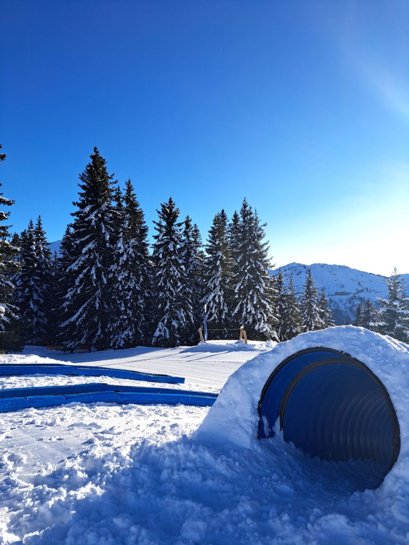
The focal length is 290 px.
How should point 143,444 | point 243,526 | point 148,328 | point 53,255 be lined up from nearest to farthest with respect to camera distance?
point 243,526
point 143,444
point 148,328
point 53,255

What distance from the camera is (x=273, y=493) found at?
3141 millimetres

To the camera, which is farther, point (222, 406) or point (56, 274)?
point (56, 274)

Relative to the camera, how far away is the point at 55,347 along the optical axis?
2472cm

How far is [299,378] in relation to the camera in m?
4.14

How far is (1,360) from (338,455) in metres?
12.1

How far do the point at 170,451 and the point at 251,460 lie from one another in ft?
3.39

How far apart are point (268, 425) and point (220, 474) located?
111 cm

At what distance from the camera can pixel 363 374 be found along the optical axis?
15.0 ft

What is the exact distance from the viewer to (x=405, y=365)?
310 cm

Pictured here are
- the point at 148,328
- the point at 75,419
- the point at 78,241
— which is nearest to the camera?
the point at 75,419

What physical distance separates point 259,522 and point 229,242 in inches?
1269

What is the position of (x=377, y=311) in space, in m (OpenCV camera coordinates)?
(18.37, 4.15, 30.84)

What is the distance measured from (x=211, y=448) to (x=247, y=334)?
77.4 ft

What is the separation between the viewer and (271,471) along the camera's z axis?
11.6ft

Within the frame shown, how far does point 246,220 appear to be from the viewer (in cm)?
2983

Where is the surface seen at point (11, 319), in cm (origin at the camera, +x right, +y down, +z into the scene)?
(-1550, 378, 2336)

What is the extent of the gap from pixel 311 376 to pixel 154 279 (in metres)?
22.0

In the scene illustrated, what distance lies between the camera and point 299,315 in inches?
1369

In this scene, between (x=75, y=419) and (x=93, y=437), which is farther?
(x=75, y=419)

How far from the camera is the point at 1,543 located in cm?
231

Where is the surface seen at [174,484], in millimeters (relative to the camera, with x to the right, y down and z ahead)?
(-324, 2282, 3137)
